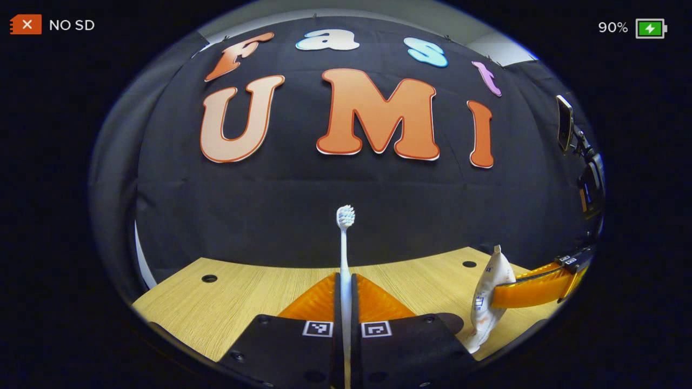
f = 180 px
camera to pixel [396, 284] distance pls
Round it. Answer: Around 17 inches
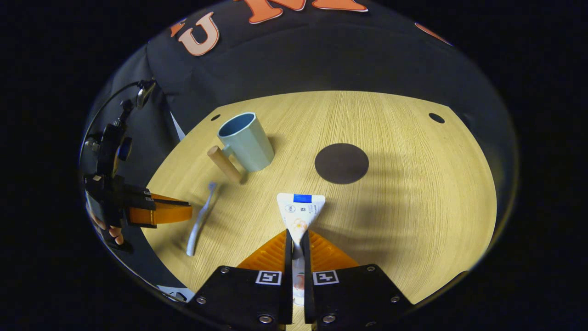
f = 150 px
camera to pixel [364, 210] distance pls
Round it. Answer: Around 8 inches
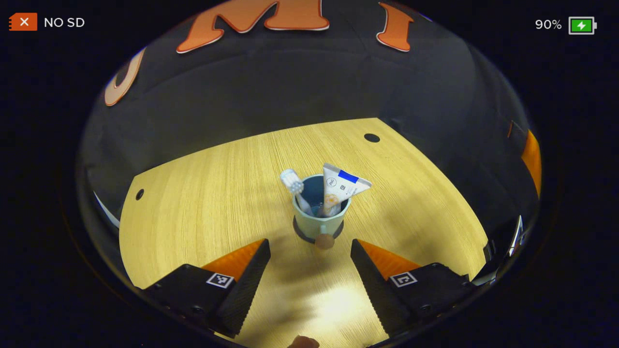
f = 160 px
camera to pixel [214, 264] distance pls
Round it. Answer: Around 3 inches
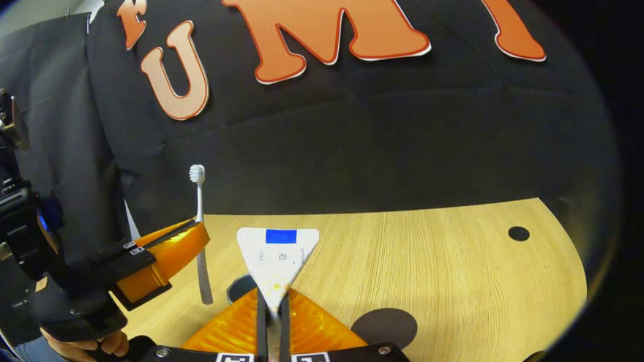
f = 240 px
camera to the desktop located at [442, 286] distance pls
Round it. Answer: Around 13 inches
